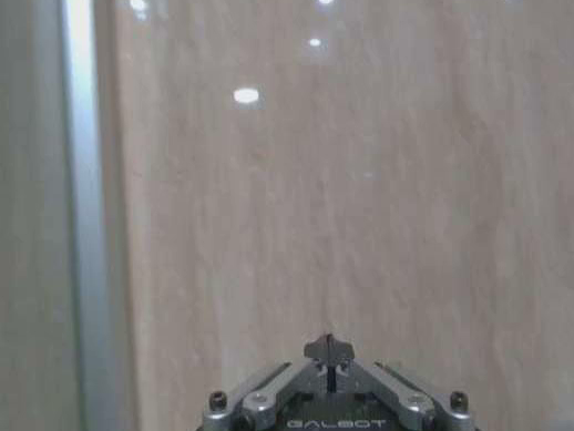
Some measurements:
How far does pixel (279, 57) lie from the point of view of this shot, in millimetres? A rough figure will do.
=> 367mm
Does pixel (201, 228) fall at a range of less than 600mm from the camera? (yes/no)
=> yes
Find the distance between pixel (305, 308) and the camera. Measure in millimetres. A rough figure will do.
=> 331mm
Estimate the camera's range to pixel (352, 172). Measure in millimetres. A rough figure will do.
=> 351mm
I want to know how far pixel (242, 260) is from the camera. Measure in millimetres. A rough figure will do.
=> 336mm
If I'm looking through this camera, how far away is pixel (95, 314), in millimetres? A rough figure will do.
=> 292mm
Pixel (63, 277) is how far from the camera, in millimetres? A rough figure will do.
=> 289mm
